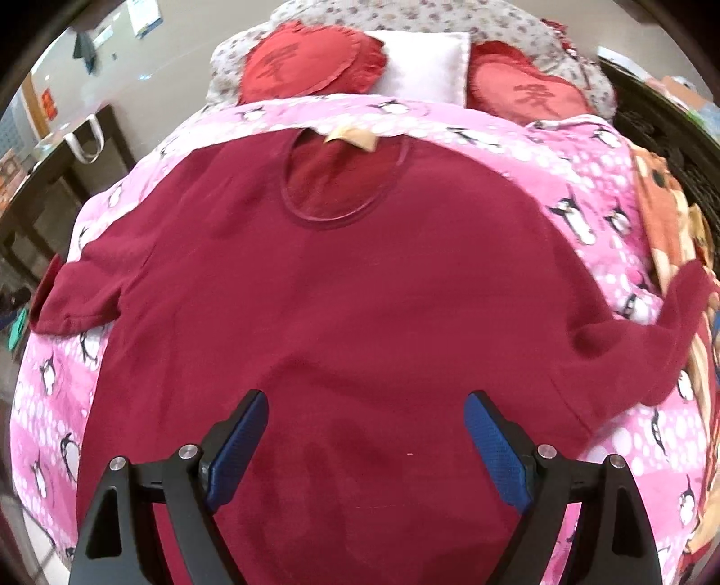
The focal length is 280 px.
Tell me whether the point at column 396, row 151 is closer to the camera than the point at column 437, row 303. Answer yes or no.
Answer:
No.
I'd like the distance from the camera to the point at column 506, row 315. In centimetres, please.
Answer:
14.1 centimetres.
Guess how far the point at column 263, row 200 is from the lens. In centimetres, please.
Answer:
19.1 centimetres.
Find the distance between the point at column 448, row 271 and the camera. In centimetres, please.
Answer:
15.2 centimetres.
does the point at column 423, row 256 sit further than 29 centimetres away from the lens
Answer yes or no.
Answer:
No.
Say the depth of the point at column 219, row 246. In centimetres, please.
Answer:
18.6 centimetres.
If you measured straight from the point at column 219, row 246 to the point at column 437, row 303 with a ruler, what would you get in centimetres?
Answer:
16.0 centimetres.
